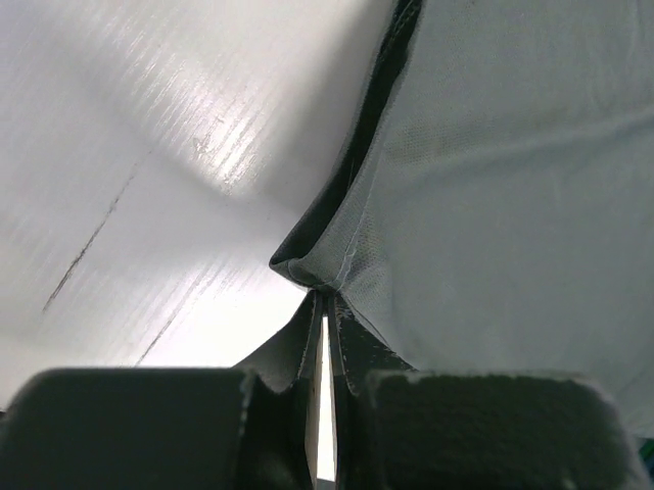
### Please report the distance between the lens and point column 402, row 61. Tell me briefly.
The depth of point column 402, row 61 is 161 mm.

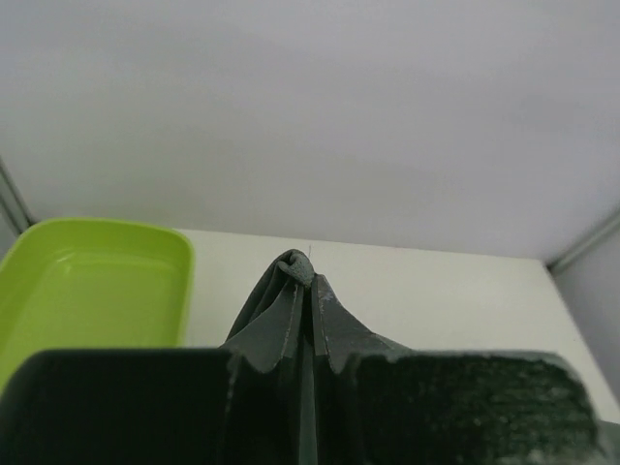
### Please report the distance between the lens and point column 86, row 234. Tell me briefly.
The depth of point column 86, row 234 is 678 mm.

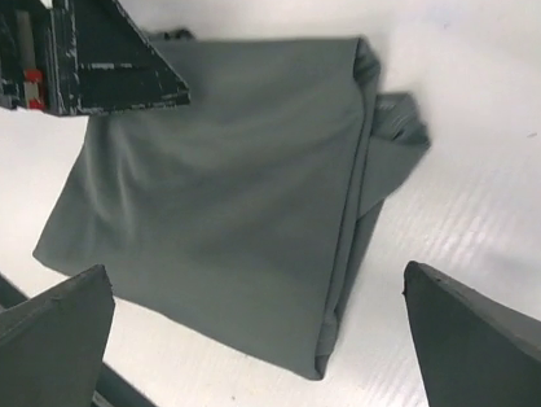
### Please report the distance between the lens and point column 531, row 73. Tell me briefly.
The depth of point column 531, row 73 is 273 mm.

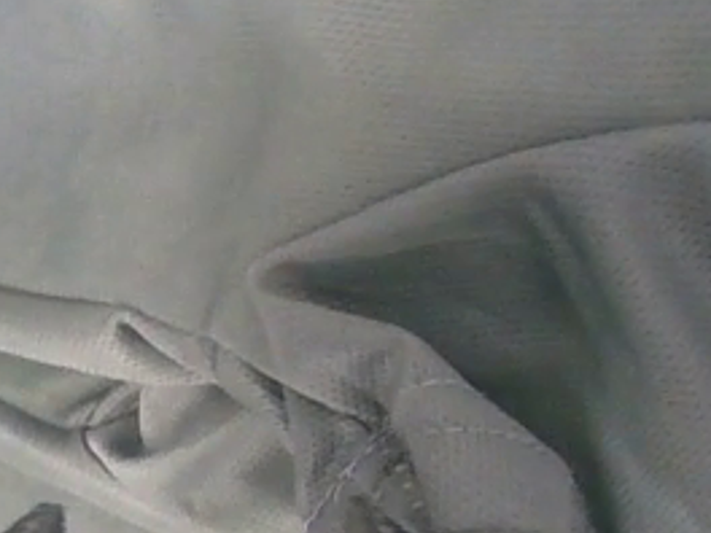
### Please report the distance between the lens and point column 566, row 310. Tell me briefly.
The depth of point column 566, row 310 is 159 mm.

